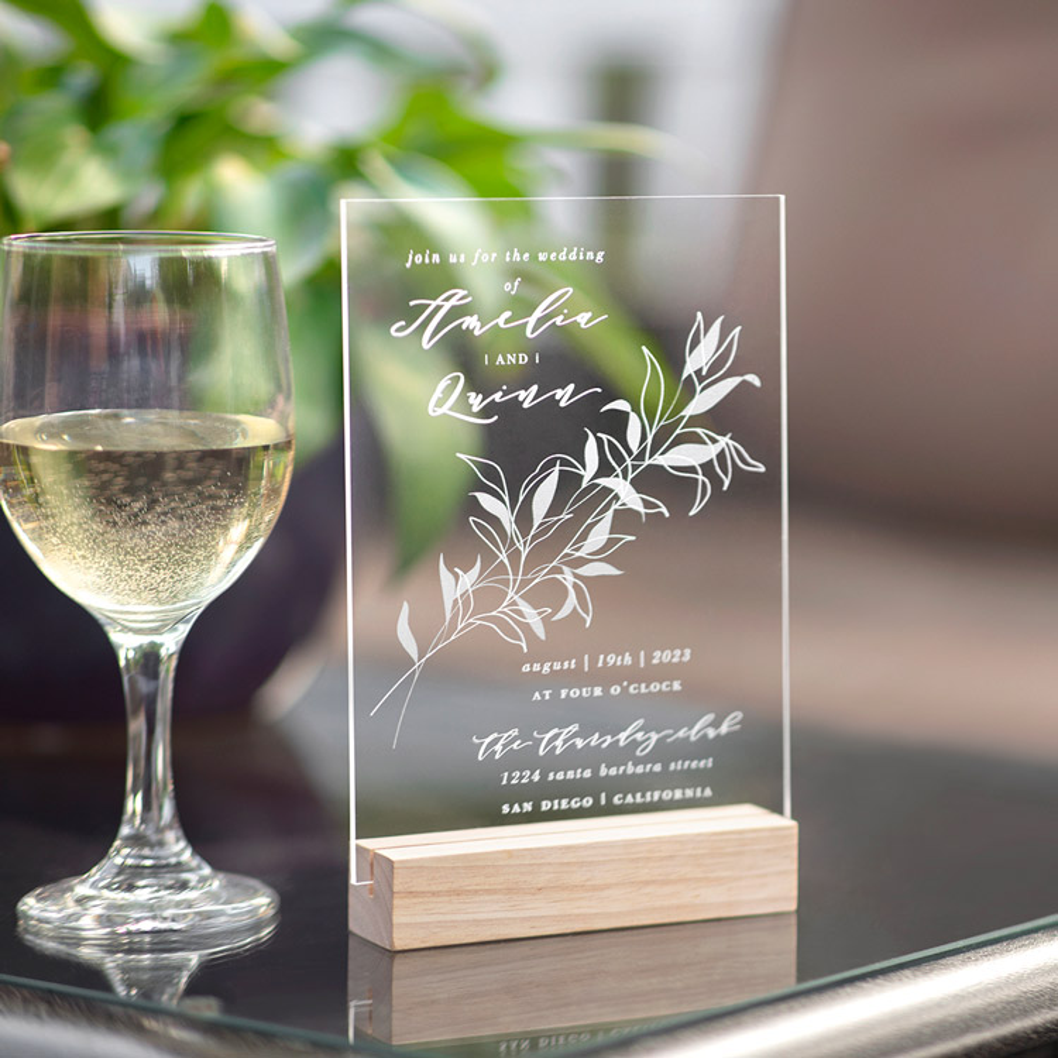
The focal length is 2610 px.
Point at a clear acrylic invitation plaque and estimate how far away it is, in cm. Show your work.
Pixel: (569, 563)
Opposite edges: (563, 930), (569, 202)
Size in pixels = √((569 − 563)² + (930 − 202)²) = 728 px
Actual size ≈ 19.6 cm
Distance = focal length × actual size ÷ size in pixels = 2610 × 19.6 ÷ 728 = 70.3 cm
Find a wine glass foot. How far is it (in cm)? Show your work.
Pixel: (151, 911)
Opposite edges: (19, 914), (278, 909)
Size in pixels = √((278 − 19)² + (914 − 909)²) = 259 px
Actual size ≈ 6.7 cm
Distance = focal length × actual size ÷ size in pixels = 2610 × 6.7 ÷ 259 = 67.5 cm
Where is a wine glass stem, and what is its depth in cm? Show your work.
Pixel: (150, 752)
Opposite edges: (147, 636), (155, 871)
Size in pixels = √((155 − 147)² + (871 − 636)²) = 235 px
Actual size ≈ 6.2 cm
Distance = focal length × actual size ÷ size in pixels = 2610 × 6.2 ÷ 235 = 68.9 cm
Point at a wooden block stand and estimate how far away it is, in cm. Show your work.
Pixel: (574, 876)
Opposite edges: (350, 897), (794, 855)
Size in pixels = √((794 − 350)² + (897 − 855)²) = 446 px
Actual size ≈ 11.7 cm
Distance = focal length × actual size ÷ size in pixels = 2610 × 11.7 ÷ 446 = 68.5 cm
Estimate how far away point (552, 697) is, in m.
0.704
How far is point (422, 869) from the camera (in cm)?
66.7
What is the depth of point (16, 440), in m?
0.655
